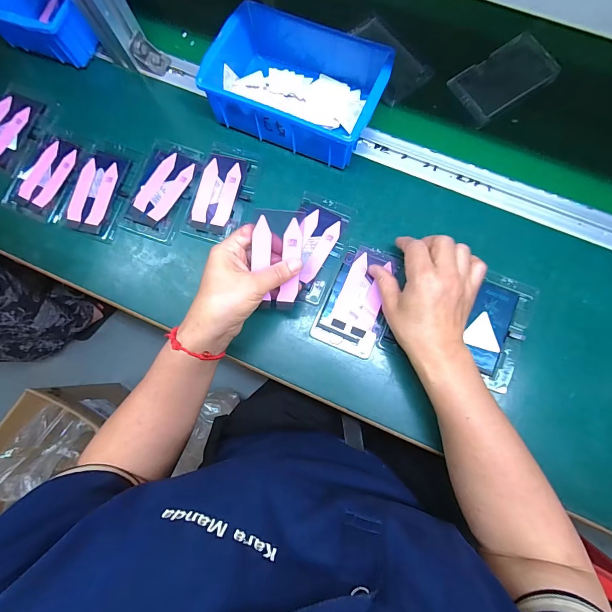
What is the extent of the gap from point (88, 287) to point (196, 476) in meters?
0.29

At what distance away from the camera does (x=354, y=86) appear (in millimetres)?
437

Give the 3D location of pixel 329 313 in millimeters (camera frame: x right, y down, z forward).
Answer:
(27, 9, 389)

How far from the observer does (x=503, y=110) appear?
423mm

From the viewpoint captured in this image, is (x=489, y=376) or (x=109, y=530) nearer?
(x=109, y=530)

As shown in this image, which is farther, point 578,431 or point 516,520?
point 578,431

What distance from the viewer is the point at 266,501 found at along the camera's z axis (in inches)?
9.00

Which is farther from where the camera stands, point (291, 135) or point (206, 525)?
point (291, 135)

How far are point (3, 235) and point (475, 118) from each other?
62.0 cm

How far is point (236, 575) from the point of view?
0.586ft

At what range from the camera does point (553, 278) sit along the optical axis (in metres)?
0.39

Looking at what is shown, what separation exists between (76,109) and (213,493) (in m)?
0.53

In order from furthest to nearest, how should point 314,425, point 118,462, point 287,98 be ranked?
1. point 314,425
2. point 287,98
3. point 118,462

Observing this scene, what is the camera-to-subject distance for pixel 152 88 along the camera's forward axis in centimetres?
48.6

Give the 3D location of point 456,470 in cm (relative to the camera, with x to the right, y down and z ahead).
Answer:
(14.5, 15.9, 32.1)

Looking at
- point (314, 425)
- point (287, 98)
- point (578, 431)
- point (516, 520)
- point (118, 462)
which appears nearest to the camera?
point (516, 520)

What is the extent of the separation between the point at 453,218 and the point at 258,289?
25.9 cm

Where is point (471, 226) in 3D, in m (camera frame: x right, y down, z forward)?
(0.200, -0.096, 0.403)

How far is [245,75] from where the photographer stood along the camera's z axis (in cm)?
44.2

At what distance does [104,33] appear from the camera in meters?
0.41

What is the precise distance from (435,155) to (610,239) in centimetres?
23.3

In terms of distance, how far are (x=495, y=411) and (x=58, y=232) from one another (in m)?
0.54

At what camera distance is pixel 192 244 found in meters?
0.42
